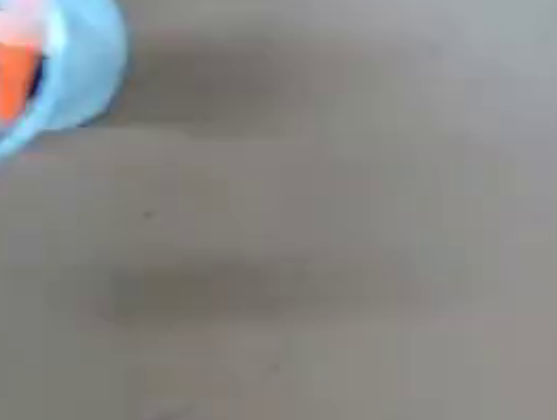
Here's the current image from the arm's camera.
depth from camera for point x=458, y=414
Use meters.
0.414 m.

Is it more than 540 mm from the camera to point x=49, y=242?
No.

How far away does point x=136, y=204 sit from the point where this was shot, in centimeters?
41.3 cm.

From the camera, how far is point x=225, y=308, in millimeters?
418 mm.

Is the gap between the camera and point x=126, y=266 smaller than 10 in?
No.

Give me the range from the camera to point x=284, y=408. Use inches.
16.7 in.

